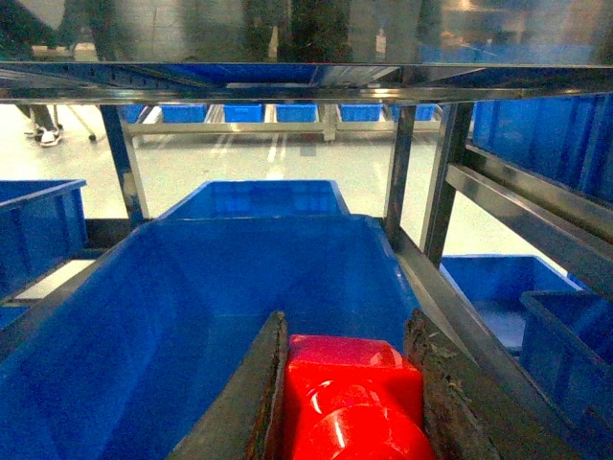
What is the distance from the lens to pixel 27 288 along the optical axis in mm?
803

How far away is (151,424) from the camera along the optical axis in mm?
435

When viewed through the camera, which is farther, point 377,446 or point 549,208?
point 549,208

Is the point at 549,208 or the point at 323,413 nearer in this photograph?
the point at 323,413

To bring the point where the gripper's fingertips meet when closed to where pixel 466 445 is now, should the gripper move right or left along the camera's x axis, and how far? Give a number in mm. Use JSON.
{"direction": "right", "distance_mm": 19}

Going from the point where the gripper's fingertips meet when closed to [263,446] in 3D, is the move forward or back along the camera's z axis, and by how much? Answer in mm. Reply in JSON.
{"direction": "back", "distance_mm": 32}

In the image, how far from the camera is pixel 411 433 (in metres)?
0.068

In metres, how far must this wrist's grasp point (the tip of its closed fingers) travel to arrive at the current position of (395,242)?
0.819

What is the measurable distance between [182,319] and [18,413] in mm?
309

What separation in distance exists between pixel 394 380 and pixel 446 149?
35.22 inches

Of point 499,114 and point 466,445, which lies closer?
point 466,445

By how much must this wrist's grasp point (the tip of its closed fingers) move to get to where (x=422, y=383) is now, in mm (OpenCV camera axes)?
(15, 8, -18)

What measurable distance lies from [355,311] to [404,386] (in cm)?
53.5

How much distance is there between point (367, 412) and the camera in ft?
0.232

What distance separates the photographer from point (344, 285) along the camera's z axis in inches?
23.57

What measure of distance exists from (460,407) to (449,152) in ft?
2.944

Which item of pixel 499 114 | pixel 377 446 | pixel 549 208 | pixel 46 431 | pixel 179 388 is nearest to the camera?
pixel 377 446

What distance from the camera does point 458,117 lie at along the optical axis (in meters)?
0.857

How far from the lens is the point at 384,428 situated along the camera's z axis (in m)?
0.068

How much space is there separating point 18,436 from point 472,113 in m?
0.973

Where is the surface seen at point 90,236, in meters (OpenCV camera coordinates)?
(-0.593, -0.009, 1.029)

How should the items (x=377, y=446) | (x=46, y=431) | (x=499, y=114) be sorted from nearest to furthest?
(x=377, y=446), (x=46, y=431), (x=499, y=114)

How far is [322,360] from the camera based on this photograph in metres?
0.084

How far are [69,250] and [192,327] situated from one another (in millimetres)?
574

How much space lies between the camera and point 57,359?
13.12 inches

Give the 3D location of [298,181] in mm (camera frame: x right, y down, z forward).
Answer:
(-36, -151, 1004)

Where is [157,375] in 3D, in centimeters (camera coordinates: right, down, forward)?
(-20.1, 17.7, 50.0)
